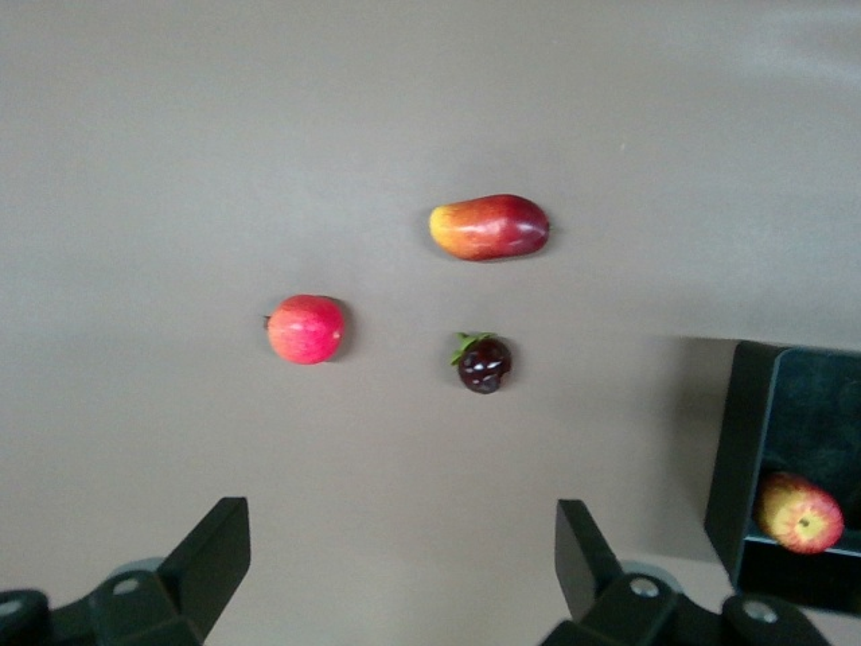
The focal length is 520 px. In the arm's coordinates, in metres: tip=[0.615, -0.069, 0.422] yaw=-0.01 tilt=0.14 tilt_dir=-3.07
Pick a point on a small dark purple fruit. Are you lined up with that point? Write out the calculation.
Small dark purple fruit: at (484, 362)
Where the gripper would land: (476, 351)
Error right in the picture ≈ 0.008 m
Error up in the picture ≈ -0.012 m
Picture right, in the arm's axes = (cos(yaw), sin(yaw)) = (cos(-0.01), sin(-0.01)) = (1.000, -0.010)
Picture up, in the arm's axes = (-sin(yaw), cos(yaw)) = (0.010, 1.000)
Move = error right × picture right + error up × picture up = 0.008 × (1.000, -0.010) + (-0.012) × (0.010, 1.000) = (0.008, -0.012) m
New position = tip + move = (0.615, -0.069) + (0.008, -0.012) = (0.623, -0.081) m
Length of the move = √(0.008² + (-0.012)²) = 0.014 m
Lined up (within 0.02 m)? 0.014 < 0.02, so yes
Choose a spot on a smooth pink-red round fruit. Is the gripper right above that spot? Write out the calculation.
Smooth pink-red round fruit: at (304, 330)
Where the gripper would land: (476, 351)
Error right in the picture ≈ -0.177 m
Error up in the picture ≈ 0.025 m
Picture right, in the arm's axes = (cos(yaw), sin(yaw)) = (cos(-0.01), sin(-0.01)) = (1.000, -0.010)
Picture up, in the arm's axes = (-sin(yaw), cos(yaw)) = (0.010, 1.000)
Move = error right × picture right + error up × picture up = -0.177 × (1.000, -0.010) + 0.025 × (0.010, 1.000) = (-0.177, 0.027) m
New position = tip + move = (0.615, -0.069) + (-0.177, 0.027) = (0.438, -0.042) m
Length of the move = √((-0.177)² + 0.027²) = 0.179 m
Lined up (within 0.02 m)? 0.179 ≥ 0.02, so no
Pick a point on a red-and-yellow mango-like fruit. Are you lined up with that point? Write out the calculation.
Red-and-yellow mango-like fruit: at (490, 228)
Where the gripper would land: (476, 351)
Error right in the picture ≈ 0.017 m
Error up in the picture ≈ 0.124 m
Picture right, in the arm's axes = (cos(yaw), sin(yaw)) = (cos(-0.01), sin(-0.01)) = (1.000, -0.010)
Picture up, in the arm's axes = (-sin(yaw), cos(yaw)) = (0.010, 1.000)
Move = error right × picture right + error up × picture up = 0.017 × (1.000, -0.010) + 0.124 × (0.010, 1.000) = (0.018, 0.124) m
New position = tip + move = (0.615, -0.069) + (0.018, 0.124) = (0.633, 0.055) m
Length of the move = √(0.018² + 0.124²) = 0.125 m
Lined up (within 0.02 m)? 0.125 ≥ 0.02, so no
